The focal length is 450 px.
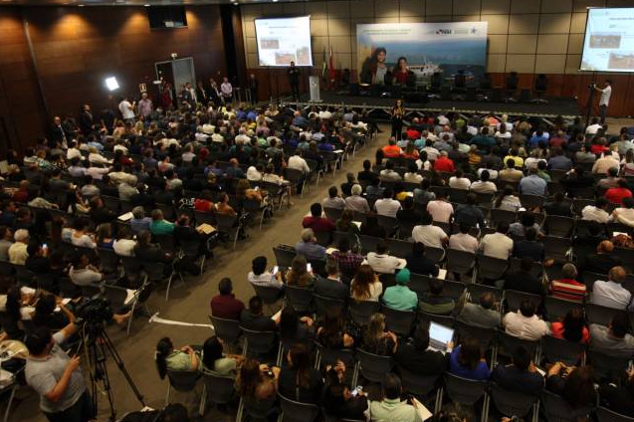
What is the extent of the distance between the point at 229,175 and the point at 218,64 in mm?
15024

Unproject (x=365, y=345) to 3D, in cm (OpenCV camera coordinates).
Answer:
(51, 138, 465)

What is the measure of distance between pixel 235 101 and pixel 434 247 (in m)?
18.9

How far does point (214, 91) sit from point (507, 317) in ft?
62.5

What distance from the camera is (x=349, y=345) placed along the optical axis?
495 cm

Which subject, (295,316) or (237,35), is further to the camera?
(237,35)

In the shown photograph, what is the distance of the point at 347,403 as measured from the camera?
391 centimetres

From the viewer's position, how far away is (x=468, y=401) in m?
4.35

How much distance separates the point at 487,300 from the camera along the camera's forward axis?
15.8ft

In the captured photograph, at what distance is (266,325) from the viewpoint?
4.98m

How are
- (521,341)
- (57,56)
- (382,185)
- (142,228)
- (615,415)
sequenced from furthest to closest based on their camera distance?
1. (57,56)
2. (382,185)
3. (142,228)
4. (521,341)
5. (615,415)

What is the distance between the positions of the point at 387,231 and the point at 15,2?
11789 mm

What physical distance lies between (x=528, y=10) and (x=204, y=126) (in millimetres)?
13281

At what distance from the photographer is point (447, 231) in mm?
7194

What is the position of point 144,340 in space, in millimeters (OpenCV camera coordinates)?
(-2399, 1813, 6552)

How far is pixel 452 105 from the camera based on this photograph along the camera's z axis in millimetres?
16537

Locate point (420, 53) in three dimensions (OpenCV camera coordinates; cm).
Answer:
(451, -685, 1881)

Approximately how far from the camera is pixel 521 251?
240 inches

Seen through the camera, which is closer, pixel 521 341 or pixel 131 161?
pixel 521 341

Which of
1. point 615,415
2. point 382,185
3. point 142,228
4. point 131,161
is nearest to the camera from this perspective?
point 615,415

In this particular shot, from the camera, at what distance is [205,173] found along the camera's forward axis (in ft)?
32.3

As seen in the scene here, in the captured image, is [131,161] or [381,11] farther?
[381,11]

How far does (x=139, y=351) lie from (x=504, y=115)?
37.1 ft
